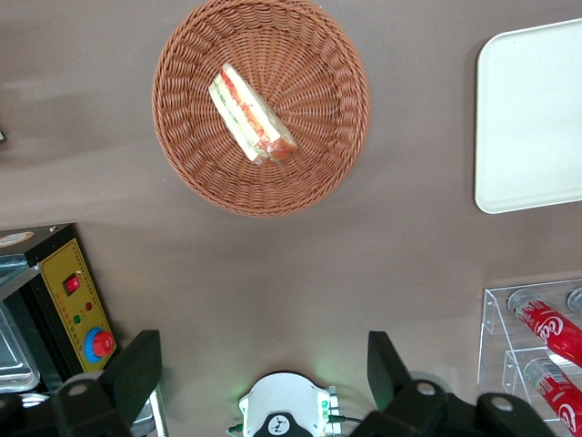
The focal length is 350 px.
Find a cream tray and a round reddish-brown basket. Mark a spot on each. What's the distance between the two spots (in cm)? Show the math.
Cream tray: pixel (532, 119), depth ≈ 52.4 cm
Round reddish-brown basket: pixel (182, 164), depth ≈ 50.8 cm
Gap in the image plane ≈ 52.3 cm
Depth gap = 52.4 - 50.8 = 1.6 cm
Total distance = √(gap in the image plane² + depth gap²) = √(52.3² + 1.6²) = 52.3 cm
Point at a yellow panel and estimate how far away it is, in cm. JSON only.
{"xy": [73, 300], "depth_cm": 56.4}
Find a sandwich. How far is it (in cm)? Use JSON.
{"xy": [250, 114], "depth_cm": 43.5}
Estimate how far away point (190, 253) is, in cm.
61.4
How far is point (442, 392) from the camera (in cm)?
10.2
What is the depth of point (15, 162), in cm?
55.6
